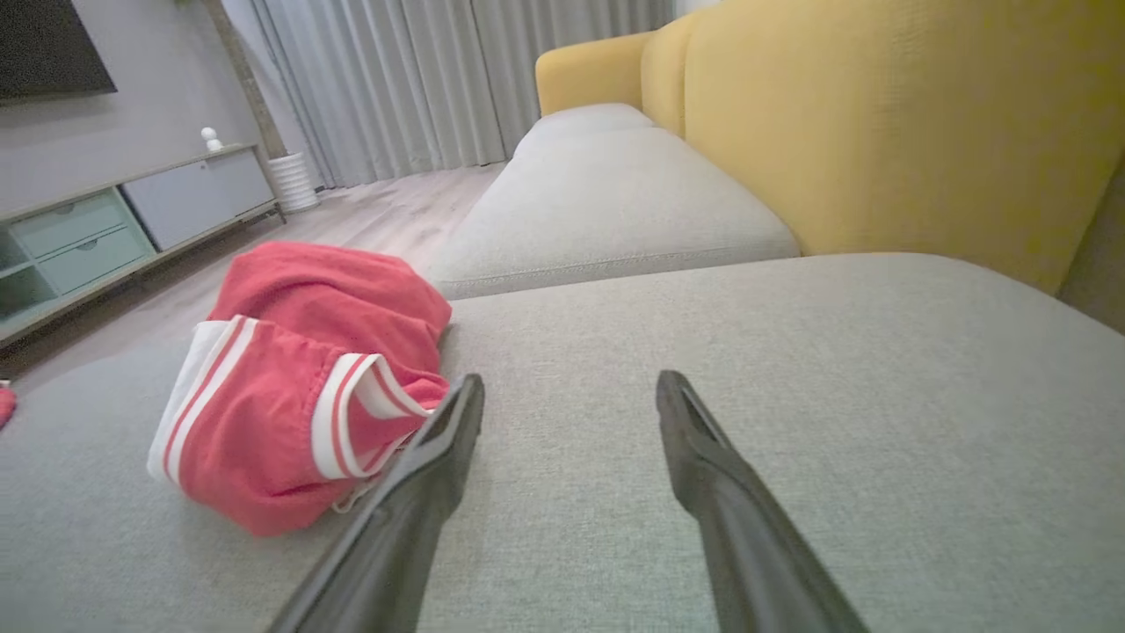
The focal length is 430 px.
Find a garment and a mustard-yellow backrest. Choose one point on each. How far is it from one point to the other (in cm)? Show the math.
Garment: at (310, 388), depth ≈ 19.6 cm
Mustard-yellow backrest: at (911, 120), depth ≈ 44.7 cm
Offset in the image plane ≈ 55.5 cm
Depth offset = 44.7 - 19.6 = 25.1 cm
Straight-line distance = √(offset in the image plane² + depth offset²) = √(55.5² + 25.1²) = 60.9 cm
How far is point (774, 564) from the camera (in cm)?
6.2
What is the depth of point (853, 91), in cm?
48.2
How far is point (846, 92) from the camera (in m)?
0.495
